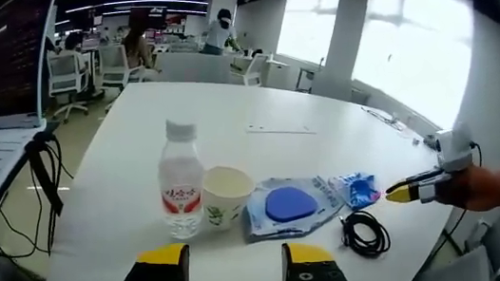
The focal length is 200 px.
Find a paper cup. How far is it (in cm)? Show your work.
Pixel: (228, 187)
Edge pixels: (228, 167), (228, 228)
Apparent size = 228 − 167 = 61 px
Real size ≈ 9.1 cm
Depth = focal length × real size / apparent size = 200 × 9.1 / 61 = 29.8 cm
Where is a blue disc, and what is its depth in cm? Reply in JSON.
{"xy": [288, 204], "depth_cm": 35.0}
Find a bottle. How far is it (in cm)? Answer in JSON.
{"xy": [180, 168], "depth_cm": 20.5}
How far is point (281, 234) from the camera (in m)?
0.297
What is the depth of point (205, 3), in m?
5.143
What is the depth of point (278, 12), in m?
4.023
